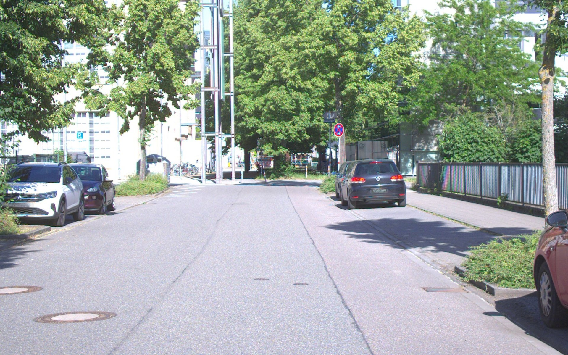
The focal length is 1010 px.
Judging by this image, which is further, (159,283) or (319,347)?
(159,283)

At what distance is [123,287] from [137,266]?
93.5 inches

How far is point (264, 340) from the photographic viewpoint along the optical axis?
8396mm

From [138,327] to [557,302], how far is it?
3.67 m

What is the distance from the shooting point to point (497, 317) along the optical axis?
977 cm

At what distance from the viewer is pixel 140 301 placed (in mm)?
10657

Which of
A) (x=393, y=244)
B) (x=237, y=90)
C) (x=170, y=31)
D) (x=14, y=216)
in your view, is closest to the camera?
(x=393, y=244)

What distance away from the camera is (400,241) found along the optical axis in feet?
61.1

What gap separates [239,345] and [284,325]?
1.06m

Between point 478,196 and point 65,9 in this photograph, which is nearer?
point 65,9

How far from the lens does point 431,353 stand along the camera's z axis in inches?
309

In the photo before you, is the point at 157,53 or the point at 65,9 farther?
the point at 157,53

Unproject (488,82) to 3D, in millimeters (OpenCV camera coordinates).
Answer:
(12759, -5657, 62770)

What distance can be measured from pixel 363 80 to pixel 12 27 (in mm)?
25673

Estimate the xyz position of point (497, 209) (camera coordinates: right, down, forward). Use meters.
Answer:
(5.47, 0.90, 25.73)

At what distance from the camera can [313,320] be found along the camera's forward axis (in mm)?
9452

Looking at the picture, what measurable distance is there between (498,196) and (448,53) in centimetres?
4092

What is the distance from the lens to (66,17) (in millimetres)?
22180

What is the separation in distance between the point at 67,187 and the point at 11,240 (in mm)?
4310

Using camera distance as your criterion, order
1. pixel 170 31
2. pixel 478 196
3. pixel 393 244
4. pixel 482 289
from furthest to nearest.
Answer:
pixel 170 31
pixel 478 196
pixel 393 244
pixel 482 289

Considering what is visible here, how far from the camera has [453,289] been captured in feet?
39.2

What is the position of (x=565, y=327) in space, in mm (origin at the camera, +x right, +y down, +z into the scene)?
(2462, 1329, 8801)

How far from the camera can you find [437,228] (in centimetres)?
2104
